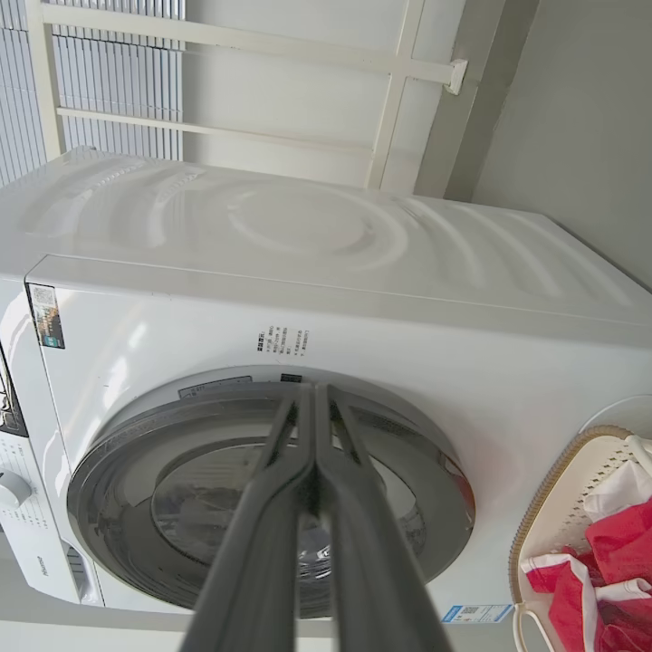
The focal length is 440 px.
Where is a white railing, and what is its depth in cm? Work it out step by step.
Position in the image: (395, 64)
Opposite edges: (36, 94), (401, 94)
Size in the image = 401 - 36 = 365 px
Real size: about 90.2 cm
Depth = focal length * real size / size in the image = 440 * 90.2 / 365 = 108.7 cm
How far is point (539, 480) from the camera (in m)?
0.561
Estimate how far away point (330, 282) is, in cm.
47.4
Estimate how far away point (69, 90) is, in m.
1.210
